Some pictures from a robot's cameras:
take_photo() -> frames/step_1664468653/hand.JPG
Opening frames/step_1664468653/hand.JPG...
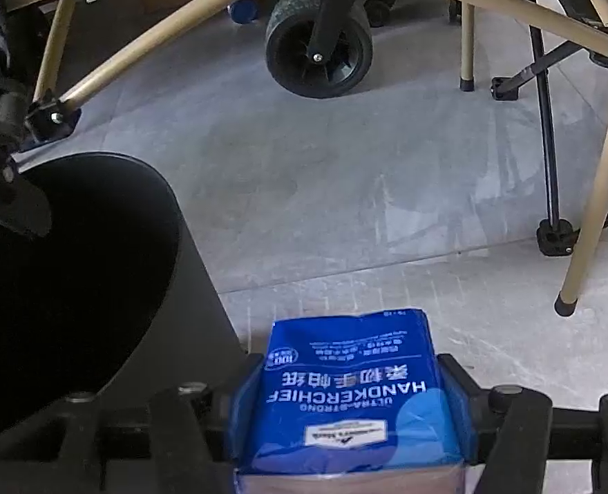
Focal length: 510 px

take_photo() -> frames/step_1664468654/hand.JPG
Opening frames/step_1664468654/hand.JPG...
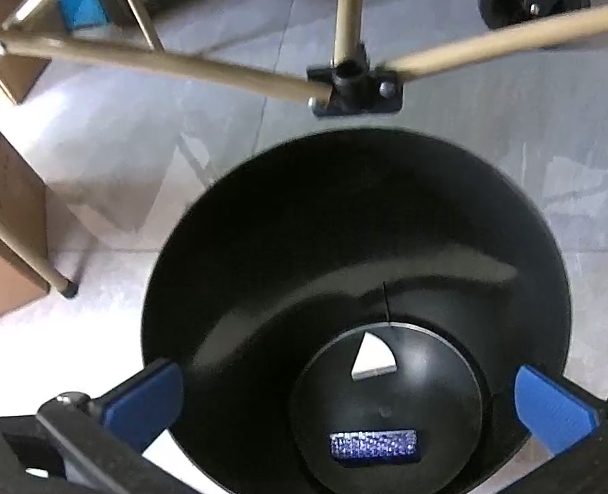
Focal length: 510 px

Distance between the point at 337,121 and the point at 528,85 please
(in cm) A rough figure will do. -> 28
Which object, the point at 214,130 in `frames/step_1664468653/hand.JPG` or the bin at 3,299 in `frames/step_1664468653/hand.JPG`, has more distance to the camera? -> point at 214,130 in `frames/step_1664468653/hand.JPG`
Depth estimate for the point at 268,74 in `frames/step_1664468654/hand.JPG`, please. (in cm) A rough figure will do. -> 26
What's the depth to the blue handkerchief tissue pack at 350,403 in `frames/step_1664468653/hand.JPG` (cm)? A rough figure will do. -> 11
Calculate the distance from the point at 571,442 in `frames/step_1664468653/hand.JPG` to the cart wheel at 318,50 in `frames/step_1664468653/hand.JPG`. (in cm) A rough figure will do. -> 73
